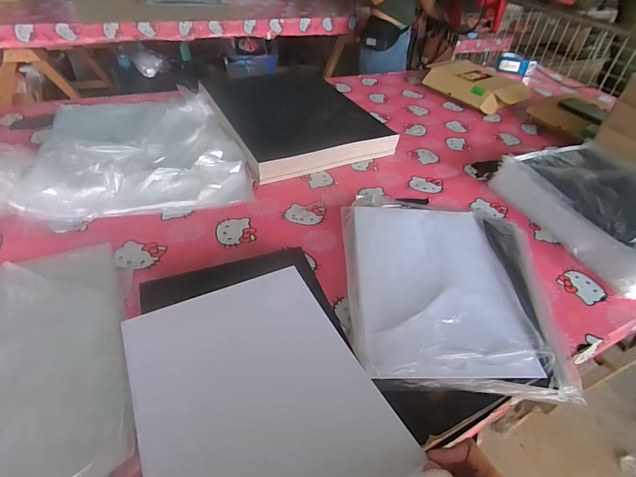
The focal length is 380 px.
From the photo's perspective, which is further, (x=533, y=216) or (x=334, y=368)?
(x=533, y=216)

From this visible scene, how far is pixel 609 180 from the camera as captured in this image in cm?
76.8

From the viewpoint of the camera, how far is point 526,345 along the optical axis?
1.756 feet

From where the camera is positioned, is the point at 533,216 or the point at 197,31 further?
the point at 197,31

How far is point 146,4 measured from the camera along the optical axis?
2364mm

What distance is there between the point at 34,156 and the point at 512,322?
95.2 cm

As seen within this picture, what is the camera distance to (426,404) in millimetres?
506

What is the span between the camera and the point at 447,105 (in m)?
1.338

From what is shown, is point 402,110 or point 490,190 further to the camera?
point 402,110

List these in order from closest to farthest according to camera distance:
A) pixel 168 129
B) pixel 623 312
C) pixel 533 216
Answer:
pixel 623 312 → pixel 533 216 → pixel 168 129

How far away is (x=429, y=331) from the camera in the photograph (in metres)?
0.553

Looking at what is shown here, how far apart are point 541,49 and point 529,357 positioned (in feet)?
6.534

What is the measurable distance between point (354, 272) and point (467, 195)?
425 mm

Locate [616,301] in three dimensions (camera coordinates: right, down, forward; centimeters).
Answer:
(55.9, 11.7, 65.3)

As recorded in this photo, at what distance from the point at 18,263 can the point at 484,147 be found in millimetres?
1120

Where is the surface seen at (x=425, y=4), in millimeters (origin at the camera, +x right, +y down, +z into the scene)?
(635, -1359, 2147)

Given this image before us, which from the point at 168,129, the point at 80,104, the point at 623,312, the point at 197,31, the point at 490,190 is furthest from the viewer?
the point at 197,31

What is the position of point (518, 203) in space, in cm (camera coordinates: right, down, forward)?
(47.8, -8.2, 85.2)

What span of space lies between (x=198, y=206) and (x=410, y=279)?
1.542 feet

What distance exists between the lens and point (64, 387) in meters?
0.523

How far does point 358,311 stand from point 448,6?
208.4cm

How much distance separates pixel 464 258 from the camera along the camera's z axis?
2.232 ft

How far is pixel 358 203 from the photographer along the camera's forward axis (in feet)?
2.683
